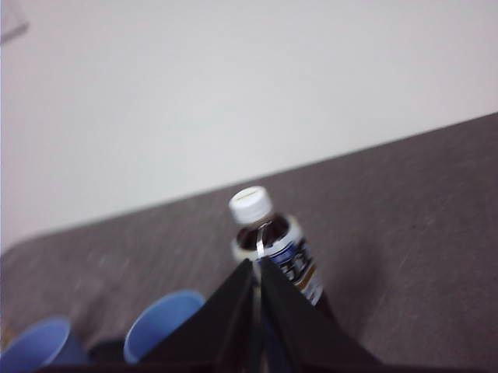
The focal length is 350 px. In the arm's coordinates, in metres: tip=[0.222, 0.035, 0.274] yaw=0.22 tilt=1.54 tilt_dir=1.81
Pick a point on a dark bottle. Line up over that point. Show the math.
Dark bottle: at (274, 245)
Where the gripper would land: below the picture
Gap right in the picture ≈ -0.016 m
Gap up in the picture ≈ 0.133 m
Picture right, in the arm's axes = (cos(yaw), sin(yaw)) = (cos(0.22), sin(0.22)) = (0.976, 0.218)
Picture up, in the arm's axes = (-sin(yaw), cos(yaw)) = (-0.218, 0.976)
Move = gap right · picture right + gap up · picture up = -0.016 · (0.976, 0.218) + 0.133 · (-0.218, 0.976) = (-0.045, 0.126) m
Goal = tip + move = (0.222, 0.035) + (-0.045, 0.126) = (0.177, 0.161) m
Distance to move = √((-0.045)² + 0.126²) = 0.134 m
Already lined up (within 0.02 m)? 0.134 ≥ 0.02, so no
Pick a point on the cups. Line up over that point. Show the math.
Cups: at (161, 325)
Where the gripper would land: below the picture
Gap right in the picture ≈ -0.173 m
Gap up in the picture ≈ 0.185 m
Picture right, in the arm's axes = (cos(yaw), sin(yaw)) = (cos(0.22), sin(0.22)) = (0.976, 0.218)
Picture up, in the arm's axes = (-sin(yaw), cos(yaw)) = (-0.218, 0.976)
Move = gap right · picture right + gap up · picture up = -0.173 · (0.976, 0.218) + 0.185 · (-0.218, 0.976) = (-0.209, 0.143) m
Goal = tip + move = (0.222, 0.035) + (-0.209, 0.143) = (0.013, 0.178) m
Distance to move = √((-0.209)² + 0.143²) = 0.253 m
Already lined up (within 0.02 m)? 0.253 ≥ 0.02, so no
